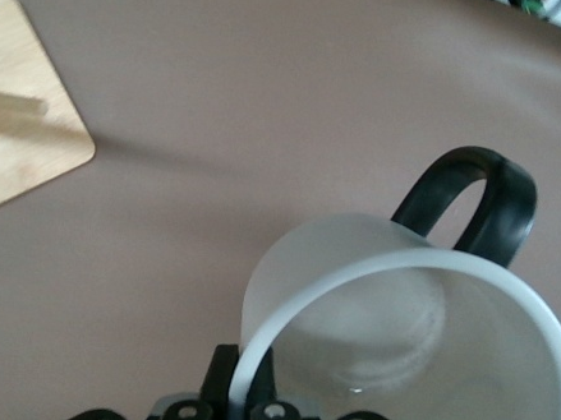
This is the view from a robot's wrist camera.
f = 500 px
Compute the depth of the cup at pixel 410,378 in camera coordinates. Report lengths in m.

0.210 m from the camera.

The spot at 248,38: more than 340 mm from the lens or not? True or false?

true

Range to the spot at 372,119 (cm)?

Around 53.7 cm.

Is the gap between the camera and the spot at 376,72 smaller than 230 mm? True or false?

false

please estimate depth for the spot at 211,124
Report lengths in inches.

The camera is 19.2 in from the spot at 211,124.

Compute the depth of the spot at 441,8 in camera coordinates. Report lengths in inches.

Depth: 21.7 in.

